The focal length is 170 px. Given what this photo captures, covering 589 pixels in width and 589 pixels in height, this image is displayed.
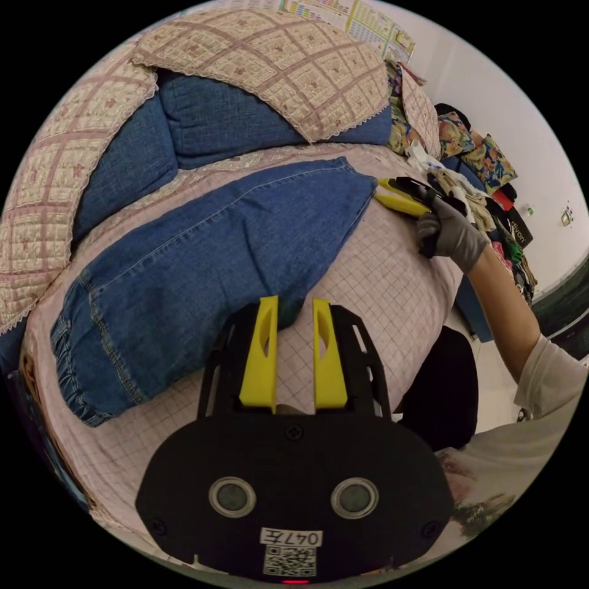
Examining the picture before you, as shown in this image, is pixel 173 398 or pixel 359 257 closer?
pixel 173 398

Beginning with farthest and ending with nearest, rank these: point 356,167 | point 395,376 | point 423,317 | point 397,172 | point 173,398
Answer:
point 397,172 > point 356,167 > point 423,317 > point 395,376 > point 173,398

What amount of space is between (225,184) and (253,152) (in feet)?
1.227

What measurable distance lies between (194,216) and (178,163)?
458mm

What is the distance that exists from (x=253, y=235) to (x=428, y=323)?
0.537 metres

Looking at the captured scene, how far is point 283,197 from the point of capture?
428 millimetres

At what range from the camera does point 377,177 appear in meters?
0.687

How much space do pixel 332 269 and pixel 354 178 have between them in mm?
457

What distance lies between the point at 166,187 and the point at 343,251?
27.45 inches

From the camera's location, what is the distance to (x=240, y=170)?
1.685 ft

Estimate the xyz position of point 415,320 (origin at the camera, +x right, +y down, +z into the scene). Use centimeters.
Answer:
(32.9, 5.6, 40.9)

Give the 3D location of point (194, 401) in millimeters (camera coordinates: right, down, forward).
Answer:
(-194, 194, 264)

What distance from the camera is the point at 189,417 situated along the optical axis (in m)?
0.248

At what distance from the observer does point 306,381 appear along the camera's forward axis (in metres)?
0.312

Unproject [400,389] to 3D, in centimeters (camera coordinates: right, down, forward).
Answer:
(26.9, 22.8, 36.0)

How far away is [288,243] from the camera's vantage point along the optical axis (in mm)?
384

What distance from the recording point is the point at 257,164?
1.856 ft

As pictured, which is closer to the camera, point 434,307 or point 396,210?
point 434,307

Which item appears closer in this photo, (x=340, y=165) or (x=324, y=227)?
(x=324, y=227)

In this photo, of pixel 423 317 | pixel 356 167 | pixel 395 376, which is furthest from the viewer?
pixel 356 167

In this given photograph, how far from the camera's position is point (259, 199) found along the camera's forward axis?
41.1 centimetres

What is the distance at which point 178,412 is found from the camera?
246 millimetres

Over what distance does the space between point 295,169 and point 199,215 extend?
0.360m
